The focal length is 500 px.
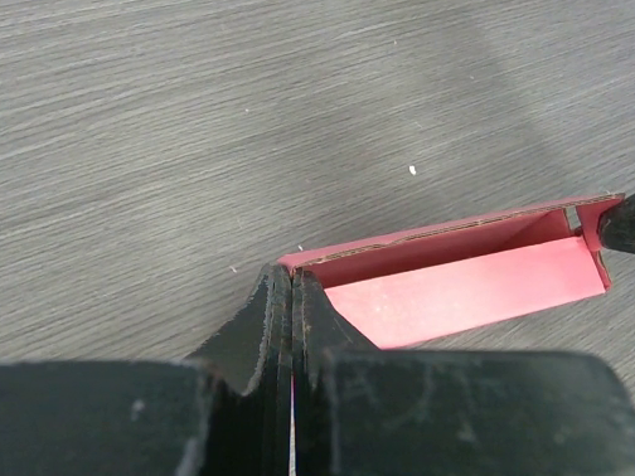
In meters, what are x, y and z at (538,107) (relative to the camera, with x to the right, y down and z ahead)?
(0.140, -0.083, 0.315)

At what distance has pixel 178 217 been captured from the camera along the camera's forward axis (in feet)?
0.76

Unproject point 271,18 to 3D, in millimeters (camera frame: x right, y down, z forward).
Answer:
(-26, -125, 277)

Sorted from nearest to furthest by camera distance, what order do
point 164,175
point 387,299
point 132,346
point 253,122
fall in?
1. point 387,299
2. point 132,346
3. point 164,175
4. point 253,122

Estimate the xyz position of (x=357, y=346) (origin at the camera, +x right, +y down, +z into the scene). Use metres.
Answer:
(0.007, 0.019, 0.089)

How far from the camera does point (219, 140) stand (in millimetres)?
247

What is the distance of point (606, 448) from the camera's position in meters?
0.03

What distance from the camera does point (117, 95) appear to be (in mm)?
239

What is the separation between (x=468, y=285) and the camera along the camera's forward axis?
0.556ft

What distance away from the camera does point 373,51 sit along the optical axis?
0.29 m

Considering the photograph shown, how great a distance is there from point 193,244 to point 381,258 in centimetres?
9.9

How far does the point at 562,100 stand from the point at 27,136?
0.31 m

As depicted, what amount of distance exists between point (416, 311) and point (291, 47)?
18.0 centimetres

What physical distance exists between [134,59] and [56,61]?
0.121ft

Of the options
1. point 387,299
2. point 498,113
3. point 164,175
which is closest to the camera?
point 387,299

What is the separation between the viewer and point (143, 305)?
216 mm

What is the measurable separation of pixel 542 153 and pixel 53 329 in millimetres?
283

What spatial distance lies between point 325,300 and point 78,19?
218 millimetres

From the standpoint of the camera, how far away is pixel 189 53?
25.6 centimetres

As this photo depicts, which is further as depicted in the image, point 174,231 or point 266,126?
point 266,126

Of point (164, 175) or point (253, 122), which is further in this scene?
point (253, 122)

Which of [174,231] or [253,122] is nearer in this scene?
[174,231]

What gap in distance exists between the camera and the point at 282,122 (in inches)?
10.25
